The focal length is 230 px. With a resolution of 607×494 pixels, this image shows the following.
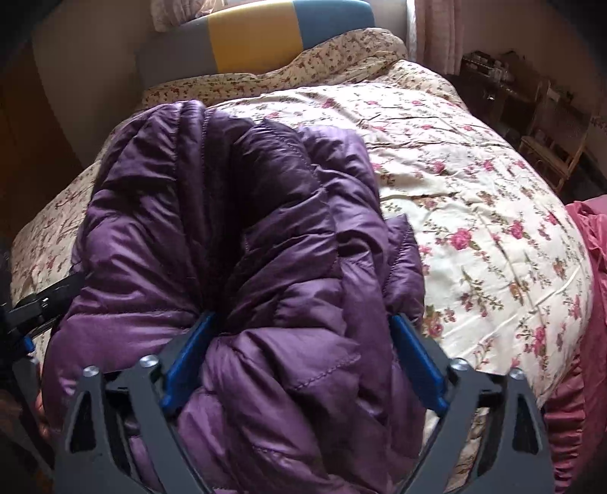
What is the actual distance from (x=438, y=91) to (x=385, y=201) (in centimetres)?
71.6

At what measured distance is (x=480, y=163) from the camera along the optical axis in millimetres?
233

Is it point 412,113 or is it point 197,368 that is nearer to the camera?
point 197,368

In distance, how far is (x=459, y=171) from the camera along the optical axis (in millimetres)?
225

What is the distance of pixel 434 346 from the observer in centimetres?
7.6

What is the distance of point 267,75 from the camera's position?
0.704 meters

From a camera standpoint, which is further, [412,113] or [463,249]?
[412,113]

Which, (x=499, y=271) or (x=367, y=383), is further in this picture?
(x=499, y=271)

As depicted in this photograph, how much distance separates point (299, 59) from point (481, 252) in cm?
98.2

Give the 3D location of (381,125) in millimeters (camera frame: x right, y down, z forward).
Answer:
(117, -192, 294)

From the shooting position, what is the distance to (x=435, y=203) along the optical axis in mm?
197

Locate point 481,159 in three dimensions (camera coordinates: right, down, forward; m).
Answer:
(0.254, -0.136, 0.238)

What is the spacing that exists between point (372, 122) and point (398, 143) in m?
0.069

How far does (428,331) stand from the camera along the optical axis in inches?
5.18

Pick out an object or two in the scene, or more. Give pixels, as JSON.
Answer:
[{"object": "headboard", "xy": [258, 34]}, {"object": "pink cover", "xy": [599, 254]}]

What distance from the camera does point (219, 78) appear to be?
0.704 meters

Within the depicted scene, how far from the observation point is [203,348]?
0.088m

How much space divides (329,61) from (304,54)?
4.44 inches
